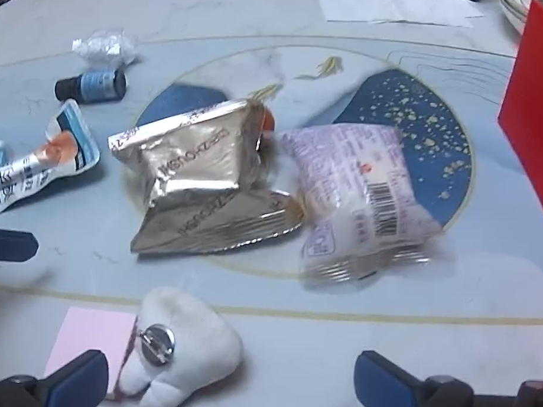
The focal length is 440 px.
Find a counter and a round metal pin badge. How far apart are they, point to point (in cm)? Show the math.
Counter: at (451, 358), depth ≈ 19.4 cm
Round metal pin badge: at (158, 341), depth ≈ 18.6 cm
Difference in the image plane ≈ 14.0 cm
Depth difference = 19.4 - 18.6 = 0.8 cm
Distance = sqrt(difference in the image plane^2 + depth difference^2) = sqrt(14.0^2 + 0.8^2) = 14.0 cm
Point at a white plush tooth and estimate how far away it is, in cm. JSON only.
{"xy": [194, 352], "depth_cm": 18.2}
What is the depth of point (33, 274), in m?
0.252
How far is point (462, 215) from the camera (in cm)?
24.3
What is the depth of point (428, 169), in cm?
26.7
